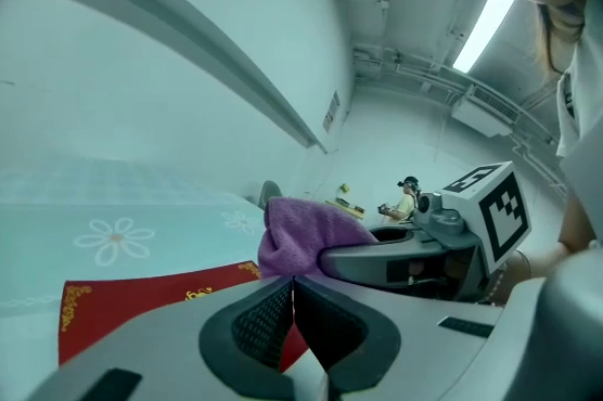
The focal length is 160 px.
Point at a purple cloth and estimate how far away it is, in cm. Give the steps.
Pixel: (302, 229)
Opposite edges: (262, 237), (373, 237)
Apparent size = 373 − 262 = 111 px
Real size ≈ 10.2 cm
Depth = focal length × real size ÷ apparent size = 160 × 10.2 ÷ 111 = 14.7 cm
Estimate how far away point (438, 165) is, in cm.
212.2
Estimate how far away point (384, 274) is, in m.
0.108
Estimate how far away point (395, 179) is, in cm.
239.3
